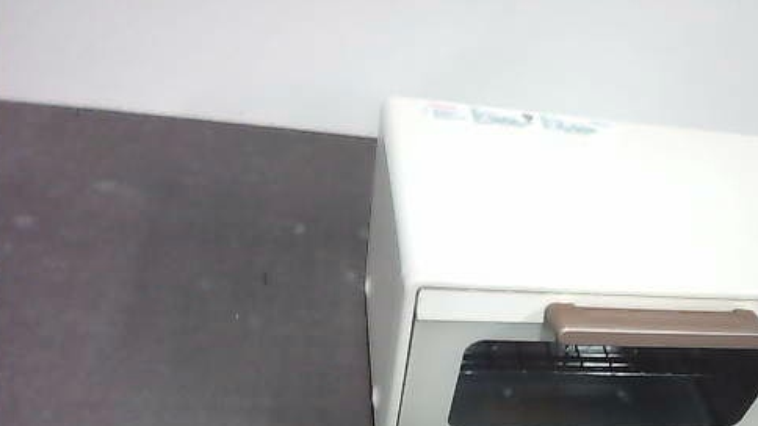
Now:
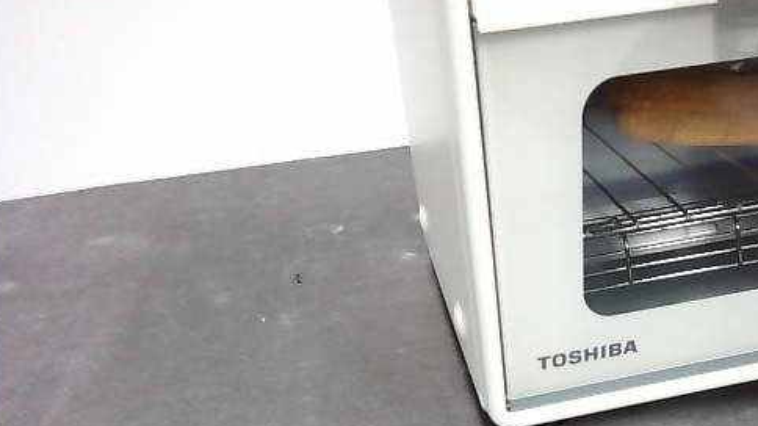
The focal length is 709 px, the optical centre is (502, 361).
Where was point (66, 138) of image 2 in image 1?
[72, 62]
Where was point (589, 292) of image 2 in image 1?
[451, 418]
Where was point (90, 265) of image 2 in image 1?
[95, 214]
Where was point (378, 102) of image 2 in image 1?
[352, 97]
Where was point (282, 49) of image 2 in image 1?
[280, 37]
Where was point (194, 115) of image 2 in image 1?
[191, 69]
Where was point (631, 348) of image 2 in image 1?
out of view
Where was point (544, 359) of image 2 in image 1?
out of view
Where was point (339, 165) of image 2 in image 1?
[308, 145]
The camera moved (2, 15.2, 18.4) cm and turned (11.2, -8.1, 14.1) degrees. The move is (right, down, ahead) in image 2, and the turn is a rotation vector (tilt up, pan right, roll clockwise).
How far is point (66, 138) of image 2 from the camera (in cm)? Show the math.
Same point in image 1: (72, 62)
Lens distortion: small
Without the rotation = (72, 62) rotated by (-11.2, 8.1, -14.1) degrees = (178, 316)
Disparity in y = 316 - 138 = 178 px
Pixels from centre = 316 - 361 = -45 px
Depth = (focal length * move down - pixels from centre * move ahead) / disparity = (709 * 15.2 - (-45) * 18.4) / 178 = (10776.8 - (-828)) / 178 = 11604.8 / 178 = 65.2 cm
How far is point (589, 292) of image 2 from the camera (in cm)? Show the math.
Same point in image 1: (451, 418)
Lens distortion: small
Without the rotation = (451, 418) rotated by (-11.2, 8.1, -14.1) degrees = (584, 559)
Disparity in y = 559 - 292 = 267 px
Pixels from centre = 559 - 361 = 198 px
Depth = (focal length * move down - pixels from centre * move ahead) / disparity = (709 * 15.2 - 198 * 18.4) / 267 = (10776.8 - 3643.2) / 267 = 7133.6 / 267 = 26.7 cm
